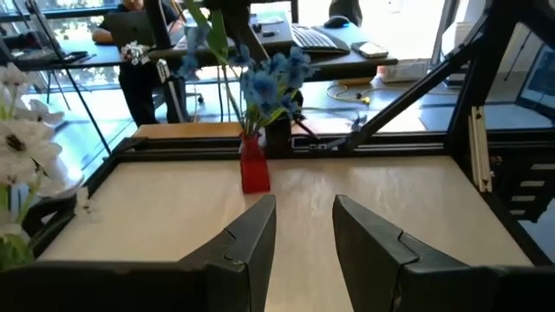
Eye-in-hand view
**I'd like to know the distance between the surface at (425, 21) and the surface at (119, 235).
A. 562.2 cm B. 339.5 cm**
B.

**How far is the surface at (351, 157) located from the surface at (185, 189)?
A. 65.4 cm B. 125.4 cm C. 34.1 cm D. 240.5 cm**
C.

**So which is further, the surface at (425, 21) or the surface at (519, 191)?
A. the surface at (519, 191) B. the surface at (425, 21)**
B.

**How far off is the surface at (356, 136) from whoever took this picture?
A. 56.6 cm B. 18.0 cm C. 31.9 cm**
A.

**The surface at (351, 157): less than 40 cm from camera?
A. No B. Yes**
A.

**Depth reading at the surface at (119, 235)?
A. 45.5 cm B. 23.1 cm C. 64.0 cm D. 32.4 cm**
A.

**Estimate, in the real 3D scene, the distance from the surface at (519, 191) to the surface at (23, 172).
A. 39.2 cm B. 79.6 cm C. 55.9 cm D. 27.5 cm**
B.

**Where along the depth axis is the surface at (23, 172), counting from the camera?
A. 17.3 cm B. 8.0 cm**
A.

